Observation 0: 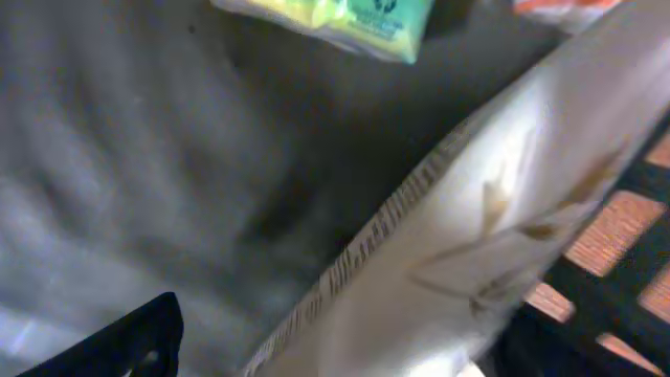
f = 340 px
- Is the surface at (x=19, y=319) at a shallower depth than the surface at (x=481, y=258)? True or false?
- false
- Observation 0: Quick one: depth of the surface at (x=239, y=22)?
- 95 millimeters
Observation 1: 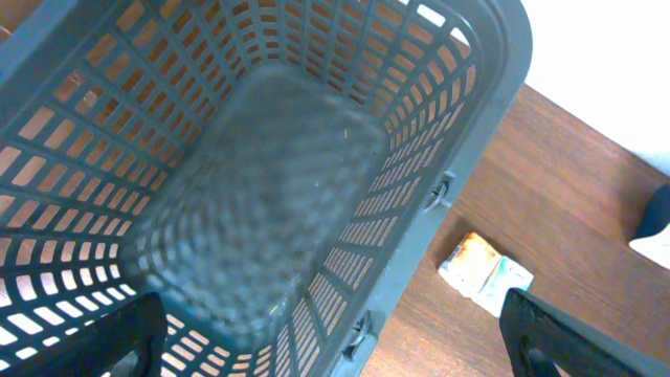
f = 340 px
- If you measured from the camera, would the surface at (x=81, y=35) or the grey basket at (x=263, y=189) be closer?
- the surface at (x=81, y=35)
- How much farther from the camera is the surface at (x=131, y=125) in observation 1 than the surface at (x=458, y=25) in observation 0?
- 240 millimeters
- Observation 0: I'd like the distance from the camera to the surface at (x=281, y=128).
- 106 millimeters
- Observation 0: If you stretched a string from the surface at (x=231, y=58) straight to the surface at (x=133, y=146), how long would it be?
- 40 millimeters
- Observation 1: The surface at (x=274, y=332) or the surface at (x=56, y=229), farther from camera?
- the surface at (x=274, y=332)
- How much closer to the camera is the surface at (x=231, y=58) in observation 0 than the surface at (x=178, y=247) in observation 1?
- 353 millimeters
